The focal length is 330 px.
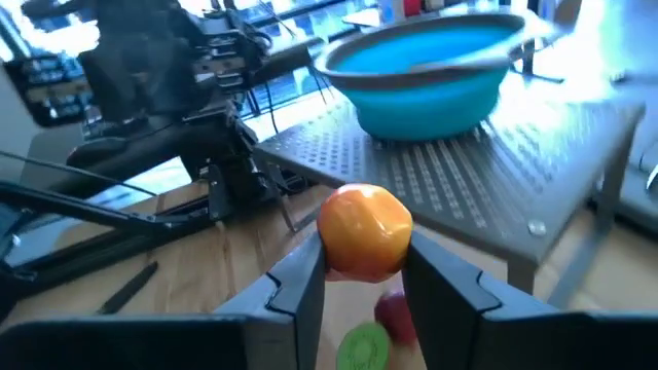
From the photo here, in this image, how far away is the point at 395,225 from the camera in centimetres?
9.3

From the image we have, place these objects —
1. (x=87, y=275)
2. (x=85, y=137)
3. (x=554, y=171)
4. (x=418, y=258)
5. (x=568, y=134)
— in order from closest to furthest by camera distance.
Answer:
(x=418, y=258) → (x=554, y=171) → (x=568, y=134) → (x=87, y=275) → (x=85, y=137)

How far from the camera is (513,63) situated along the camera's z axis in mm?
222

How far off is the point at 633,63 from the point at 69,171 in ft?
11.418

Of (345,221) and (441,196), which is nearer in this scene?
(345,221)

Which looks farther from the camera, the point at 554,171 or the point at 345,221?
the point at 554,171

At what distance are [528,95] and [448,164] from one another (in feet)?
0.486

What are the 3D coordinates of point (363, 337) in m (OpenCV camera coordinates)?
(0.023, 0.126, 0.272)

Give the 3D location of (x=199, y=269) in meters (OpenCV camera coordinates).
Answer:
(-0.182, 0.115, 0.444)

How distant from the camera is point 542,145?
261 millimetres

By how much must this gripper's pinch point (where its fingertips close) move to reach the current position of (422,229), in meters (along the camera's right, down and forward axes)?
(0.096, 0.038, 0.302)

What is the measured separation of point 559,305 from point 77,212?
576mm

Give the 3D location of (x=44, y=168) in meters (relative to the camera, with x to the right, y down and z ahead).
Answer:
(-0.633, -0.035, 0.714)

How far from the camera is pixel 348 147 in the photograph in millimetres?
335

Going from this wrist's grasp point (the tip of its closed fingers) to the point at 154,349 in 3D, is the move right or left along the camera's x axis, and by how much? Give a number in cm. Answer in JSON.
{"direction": "left", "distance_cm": 2.9}

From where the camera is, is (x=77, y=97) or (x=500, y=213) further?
(x=77, y=97)

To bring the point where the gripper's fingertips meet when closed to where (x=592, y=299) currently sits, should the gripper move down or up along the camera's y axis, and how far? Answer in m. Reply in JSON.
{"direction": "down", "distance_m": 0.083}

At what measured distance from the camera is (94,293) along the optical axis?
1.484 ft

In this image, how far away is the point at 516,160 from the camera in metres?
0.253

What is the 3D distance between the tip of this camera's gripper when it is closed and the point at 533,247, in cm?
12.7

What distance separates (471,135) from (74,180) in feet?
2.420

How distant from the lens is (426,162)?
0.280m

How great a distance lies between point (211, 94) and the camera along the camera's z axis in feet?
1.073

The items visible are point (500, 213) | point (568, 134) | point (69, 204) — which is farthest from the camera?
point (69, 204)

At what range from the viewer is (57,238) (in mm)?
590

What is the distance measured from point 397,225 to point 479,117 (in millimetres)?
238

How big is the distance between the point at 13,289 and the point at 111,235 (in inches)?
5.17
